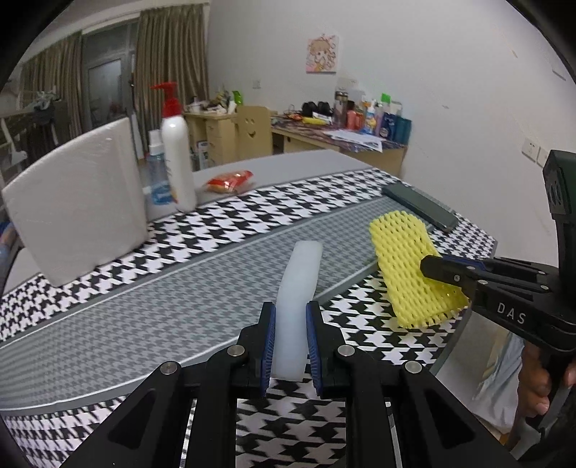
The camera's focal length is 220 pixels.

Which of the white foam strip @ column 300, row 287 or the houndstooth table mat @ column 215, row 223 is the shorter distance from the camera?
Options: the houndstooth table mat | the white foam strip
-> the white foam strip
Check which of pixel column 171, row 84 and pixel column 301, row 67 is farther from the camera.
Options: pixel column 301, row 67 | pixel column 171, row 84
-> pixel column 301, row 67
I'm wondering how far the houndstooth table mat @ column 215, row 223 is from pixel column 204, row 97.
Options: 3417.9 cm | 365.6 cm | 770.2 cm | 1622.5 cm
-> 365.6 cm
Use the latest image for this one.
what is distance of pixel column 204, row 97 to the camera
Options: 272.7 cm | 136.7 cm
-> 272.7 cm
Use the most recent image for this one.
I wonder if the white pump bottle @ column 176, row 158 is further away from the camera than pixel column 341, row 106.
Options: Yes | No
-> No
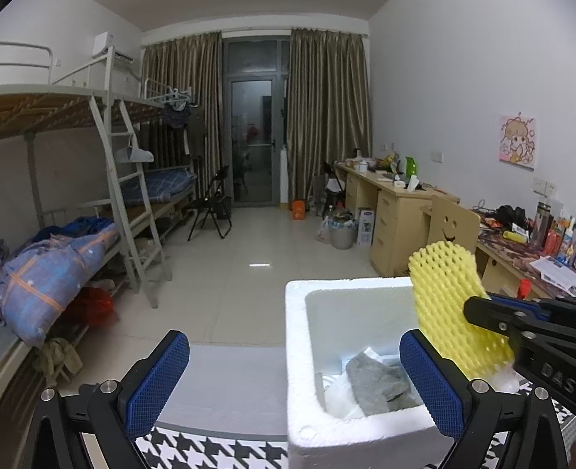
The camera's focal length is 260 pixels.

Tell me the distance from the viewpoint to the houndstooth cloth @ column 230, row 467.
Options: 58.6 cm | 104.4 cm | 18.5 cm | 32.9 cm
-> 18.5 cm
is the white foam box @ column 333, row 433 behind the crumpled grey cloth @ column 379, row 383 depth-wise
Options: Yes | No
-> No
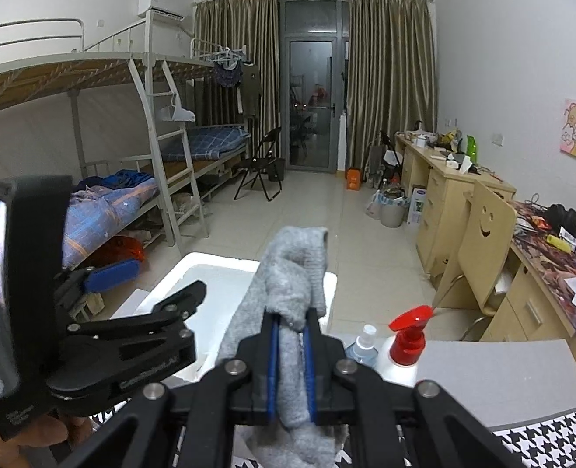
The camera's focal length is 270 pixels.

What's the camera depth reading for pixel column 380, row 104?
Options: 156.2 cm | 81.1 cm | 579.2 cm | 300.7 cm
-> 300.7 cm
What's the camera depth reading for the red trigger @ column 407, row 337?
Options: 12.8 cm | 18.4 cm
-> 18.4 cm
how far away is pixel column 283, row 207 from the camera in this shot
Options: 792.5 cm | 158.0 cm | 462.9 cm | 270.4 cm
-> 270.4 cm
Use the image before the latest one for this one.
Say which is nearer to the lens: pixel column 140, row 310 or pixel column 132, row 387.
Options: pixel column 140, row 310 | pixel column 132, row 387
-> pixel column 132, row 387
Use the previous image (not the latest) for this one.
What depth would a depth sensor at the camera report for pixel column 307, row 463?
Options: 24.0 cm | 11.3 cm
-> 11.3 cm
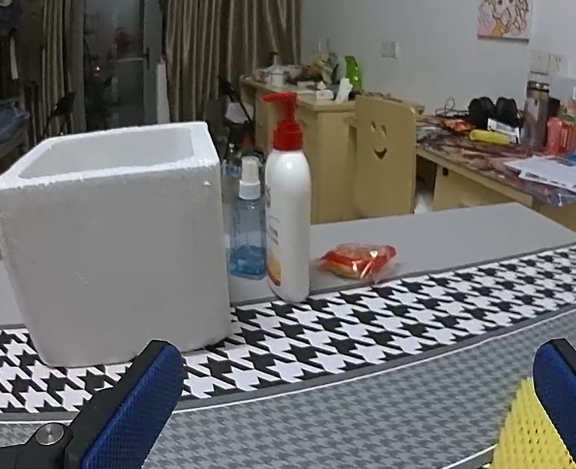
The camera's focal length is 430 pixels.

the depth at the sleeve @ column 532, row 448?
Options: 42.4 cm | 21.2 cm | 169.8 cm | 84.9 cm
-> 21.2 cm
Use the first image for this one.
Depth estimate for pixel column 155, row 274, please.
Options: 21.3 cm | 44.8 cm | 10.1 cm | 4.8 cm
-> 21.3 cm
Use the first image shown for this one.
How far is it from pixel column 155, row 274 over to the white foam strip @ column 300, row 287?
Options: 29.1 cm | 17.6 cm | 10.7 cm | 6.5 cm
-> 17.6 cm
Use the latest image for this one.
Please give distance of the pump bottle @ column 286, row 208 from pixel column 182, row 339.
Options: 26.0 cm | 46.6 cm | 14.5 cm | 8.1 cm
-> 14.5 cm
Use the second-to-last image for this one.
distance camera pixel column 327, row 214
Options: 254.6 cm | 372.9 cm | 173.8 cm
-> 254.6 cm
